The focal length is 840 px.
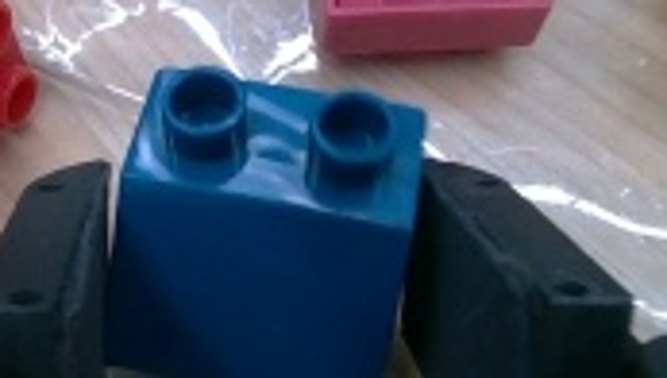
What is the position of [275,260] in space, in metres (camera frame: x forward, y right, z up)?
(0.081, -0.006, -0.007)

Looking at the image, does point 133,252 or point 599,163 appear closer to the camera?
point 133,252

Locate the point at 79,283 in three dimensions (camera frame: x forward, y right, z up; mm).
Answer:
(71, -22, -8)

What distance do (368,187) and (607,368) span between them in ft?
0.08

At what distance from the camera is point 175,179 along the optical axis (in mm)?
80

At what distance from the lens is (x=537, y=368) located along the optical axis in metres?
0.07

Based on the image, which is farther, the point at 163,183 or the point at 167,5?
the point at 167,5

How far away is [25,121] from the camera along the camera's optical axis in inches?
4.83

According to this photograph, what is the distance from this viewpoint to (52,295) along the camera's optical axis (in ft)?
0.22

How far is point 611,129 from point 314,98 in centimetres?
6.2

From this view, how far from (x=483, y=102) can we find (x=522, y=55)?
0.01m

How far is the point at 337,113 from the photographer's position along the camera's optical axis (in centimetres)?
8.2

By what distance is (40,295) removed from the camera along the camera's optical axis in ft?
0.22

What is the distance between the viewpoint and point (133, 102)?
0.13 m

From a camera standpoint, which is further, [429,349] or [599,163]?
[599,163]

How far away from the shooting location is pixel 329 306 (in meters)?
0.08

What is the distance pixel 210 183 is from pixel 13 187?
0.05 m

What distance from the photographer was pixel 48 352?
6.4 cm

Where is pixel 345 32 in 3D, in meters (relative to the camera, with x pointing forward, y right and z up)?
(0.122, 0.001, 0.023)
